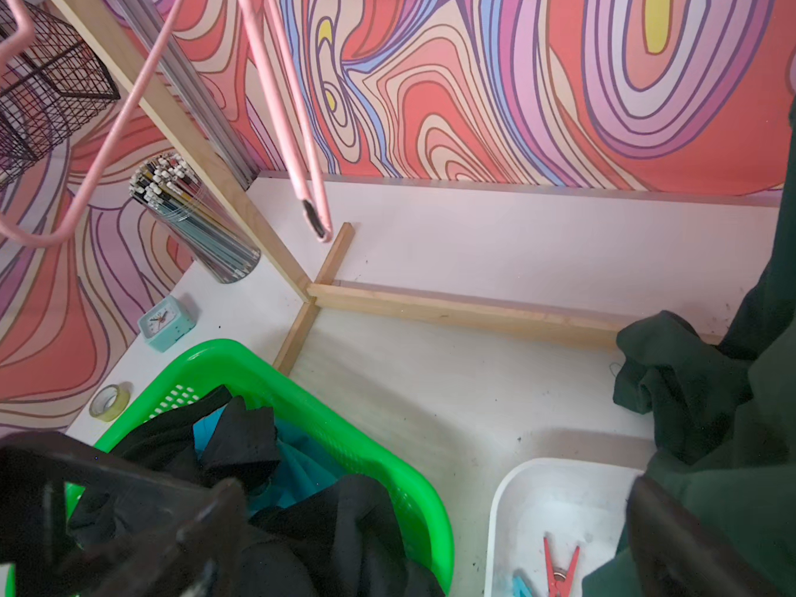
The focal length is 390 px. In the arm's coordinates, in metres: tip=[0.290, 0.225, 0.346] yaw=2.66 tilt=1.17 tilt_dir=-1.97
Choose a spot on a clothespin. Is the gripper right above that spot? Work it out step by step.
Clothespin: at (560, 580)
Where the gripper would land: (517, 596)
Gap right in the picture ≈ 0.038 m
Gap up in the picture ≈ 0.011 m
Picture right, in the arm's axes = (cos(yaw), sin(yaw)) = (cos(2.66), sin(2.66)) = (-0.886, 0.463)
Picture up, in the arm's axes = (-sin(yaw), cos(yaw)) = (-0.463, -0.886)
Move = gap right × picture right + gap up × picture up = 0.038 × (-0.886, 0.463) + 0.011 × (-0.463, -0.886) = (-0.039, 0.008) m
Target = tip + move = (0.290, 0.225) + (-0.039, 0.008) = (0.251, 0.233) m
Distance to move = √((-0.039)² + 0.008²) = 0.040 m
Lined up (within 0.02 m)? 0.040 ≥ 0.02, so no
